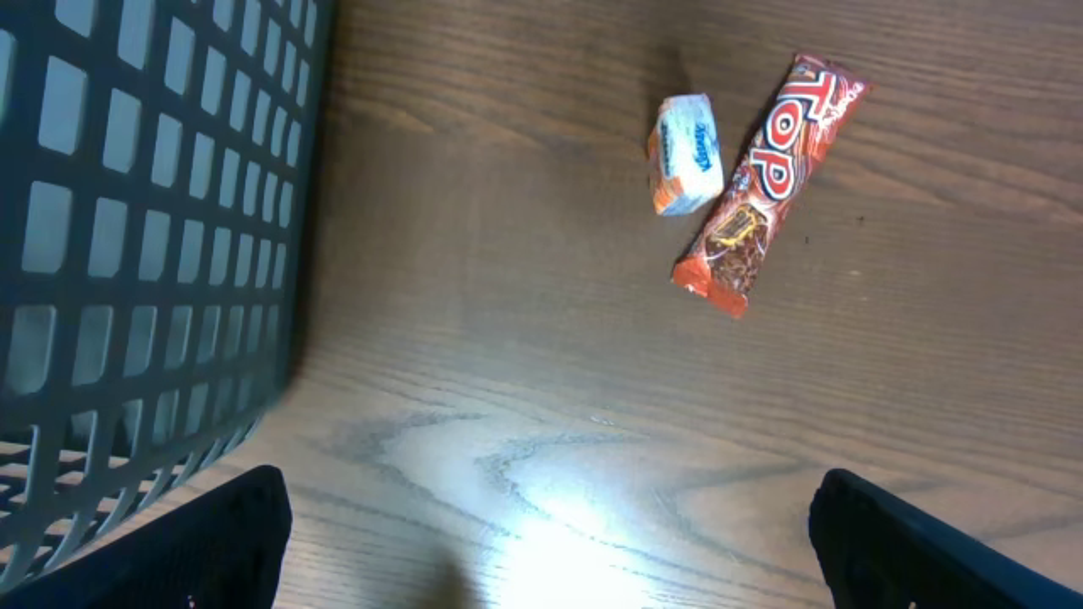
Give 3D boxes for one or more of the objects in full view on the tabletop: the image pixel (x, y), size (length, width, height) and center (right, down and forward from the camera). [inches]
brown candy bar: [818, 95], [6.6, 1.8, 1.0], [5.7, -3.0, 13.6] in

